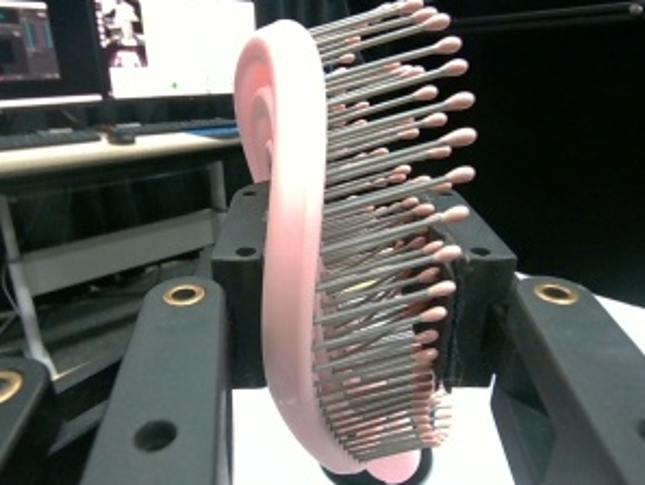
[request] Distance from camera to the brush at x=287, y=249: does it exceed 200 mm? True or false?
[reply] false
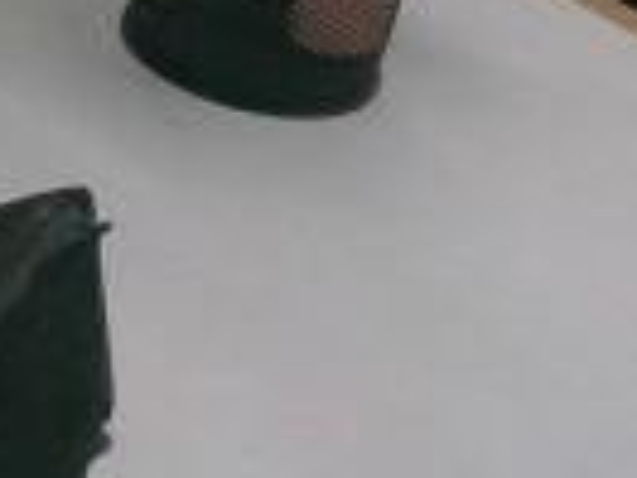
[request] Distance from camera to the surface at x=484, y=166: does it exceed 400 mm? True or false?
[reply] false
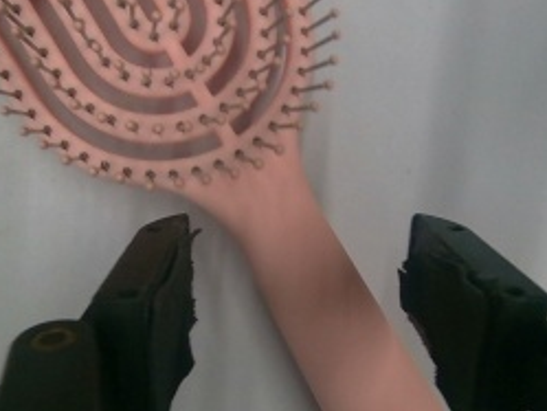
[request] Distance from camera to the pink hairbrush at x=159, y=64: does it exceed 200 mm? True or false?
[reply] false
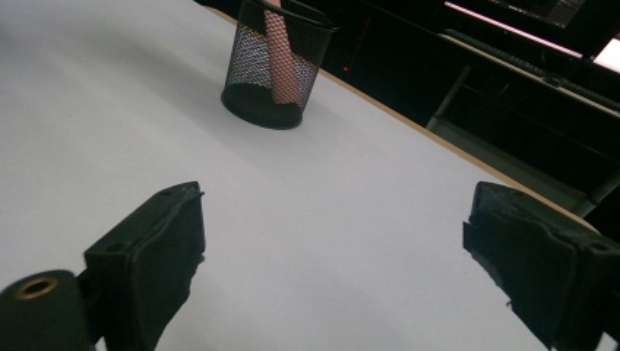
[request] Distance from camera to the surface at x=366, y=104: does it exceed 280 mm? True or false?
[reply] true
